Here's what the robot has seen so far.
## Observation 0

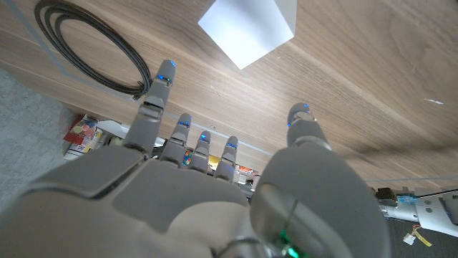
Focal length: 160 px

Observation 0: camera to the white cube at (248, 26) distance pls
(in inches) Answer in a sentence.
In camera coordinates, the white cube at (248, 26) has a depth of 5.6 inches.

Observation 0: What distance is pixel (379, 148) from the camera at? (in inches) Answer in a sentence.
The range from the camera to pixel (379, 148) is 15.3 inches.

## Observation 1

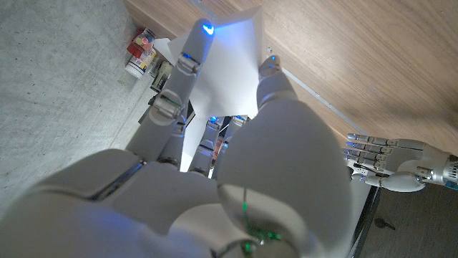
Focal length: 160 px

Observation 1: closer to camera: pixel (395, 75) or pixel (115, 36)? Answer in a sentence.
Looking at pixel (395, 75) and pixel (115, 36), the camera sits closer to pixel (395, 75).

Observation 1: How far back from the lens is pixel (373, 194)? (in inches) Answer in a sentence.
Pixel (373, 194) is at a depth of 67.6 inches.

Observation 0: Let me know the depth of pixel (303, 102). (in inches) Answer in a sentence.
Pixel (303, 102) has a depth from the camera of 12.0 inches.

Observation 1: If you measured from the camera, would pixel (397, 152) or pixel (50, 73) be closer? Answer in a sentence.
Of pixel (50, 73) and pixel (397, 152), the one nearer the lens is pixel (397, 152).

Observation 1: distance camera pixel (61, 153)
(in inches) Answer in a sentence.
Pixel (61, 153) sits 36.0 inches from the camera.

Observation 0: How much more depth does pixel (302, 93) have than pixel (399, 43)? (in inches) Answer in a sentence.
Compared with pixel (399, 43), pixel (302, 93) is farther from the lens by 4.0 inches.

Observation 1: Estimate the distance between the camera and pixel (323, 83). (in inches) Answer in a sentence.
The z-distance from the camera to pixel (323, 83) is 18.5 inches.

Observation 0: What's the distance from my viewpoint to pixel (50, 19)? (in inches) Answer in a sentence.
The distance between the lens and pixel (50, 19) is 10.8 inches.

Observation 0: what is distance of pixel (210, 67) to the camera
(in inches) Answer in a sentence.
The picture puts pixel (210, 67) at a depth of 11.3 inches.

